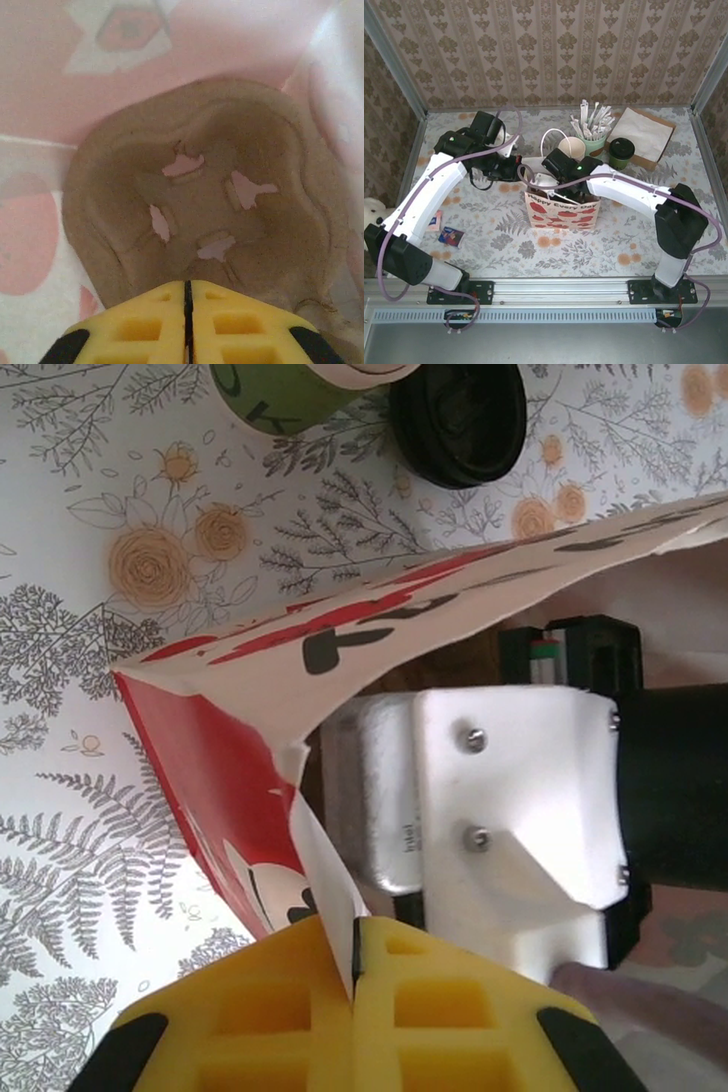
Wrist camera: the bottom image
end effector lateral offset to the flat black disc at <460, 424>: 6.9 cm right.
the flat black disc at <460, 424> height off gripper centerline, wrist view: 8.3 cm up.
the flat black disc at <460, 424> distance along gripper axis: 32.8 cm.
